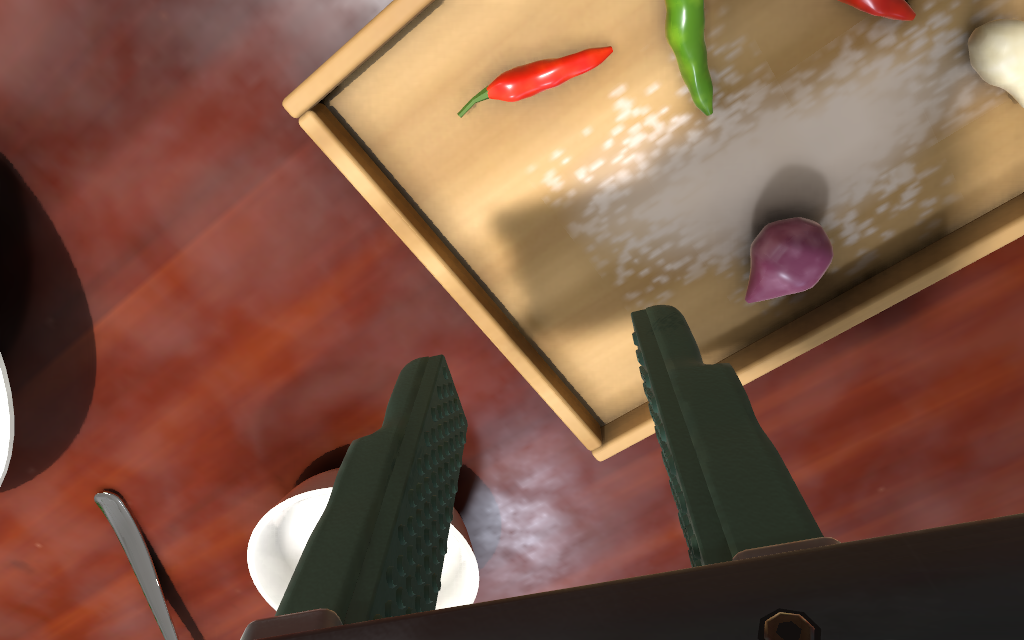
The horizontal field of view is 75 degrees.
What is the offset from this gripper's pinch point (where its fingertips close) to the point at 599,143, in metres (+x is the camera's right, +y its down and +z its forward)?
(0.022, -0.071, 0.072)

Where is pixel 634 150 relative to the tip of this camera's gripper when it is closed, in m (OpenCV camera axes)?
(0.034, -0.069, 0.073)

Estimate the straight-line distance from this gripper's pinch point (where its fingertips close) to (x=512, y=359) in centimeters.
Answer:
9.9

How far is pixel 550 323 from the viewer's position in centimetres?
25.9

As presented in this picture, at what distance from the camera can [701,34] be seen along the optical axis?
20.0 centimetres

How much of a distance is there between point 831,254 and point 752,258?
0.025m

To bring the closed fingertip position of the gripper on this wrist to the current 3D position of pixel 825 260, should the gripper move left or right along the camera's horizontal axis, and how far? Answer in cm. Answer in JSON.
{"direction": "right", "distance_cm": 9.6}

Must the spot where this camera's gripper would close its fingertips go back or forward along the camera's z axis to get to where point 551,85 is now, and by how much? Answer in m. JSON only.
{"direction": "forward", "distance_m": 0.057}

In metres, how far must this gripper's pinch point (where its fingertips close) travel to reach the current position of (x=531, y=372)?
0.102

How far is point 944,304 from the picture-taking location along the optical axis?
0.257m

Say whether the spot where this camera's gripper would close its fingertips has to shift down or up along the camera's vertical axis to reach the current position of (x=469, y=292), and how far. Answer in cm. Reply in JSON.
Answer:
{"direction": "up", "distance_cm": 2.1}

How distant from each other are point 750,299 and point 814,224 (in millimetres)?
33

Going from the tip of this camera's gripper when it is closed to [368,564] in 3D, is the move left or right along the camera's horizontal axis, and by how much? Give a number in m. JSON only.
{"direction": "left", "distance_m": 0.028}

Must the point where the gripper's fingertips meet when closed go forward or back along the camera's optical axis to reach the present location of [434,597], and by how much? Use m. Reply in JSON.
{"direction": "back", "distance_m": 0.042}

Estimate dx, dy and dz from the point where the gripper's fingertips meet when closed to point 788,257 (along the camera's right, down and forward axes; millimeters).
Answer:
(84, -32, 69)

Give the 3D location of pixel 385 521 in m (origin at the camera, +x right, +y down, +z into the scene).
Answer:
(-0.019, 0.031, 0.102)

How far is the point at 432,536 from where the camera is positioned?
0.114 meters

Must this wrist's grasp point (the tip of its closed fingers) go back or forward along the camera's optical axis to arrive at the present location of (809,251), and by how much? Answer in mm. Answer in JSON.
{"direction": "forward", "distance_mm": 67}

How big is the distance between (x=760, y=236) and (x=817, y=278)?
23 millimetres

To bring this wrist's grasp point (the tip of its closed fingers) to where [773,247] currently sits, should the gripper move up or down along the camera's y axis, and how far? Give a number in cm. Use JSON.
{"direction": "up", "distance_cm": 3.6}
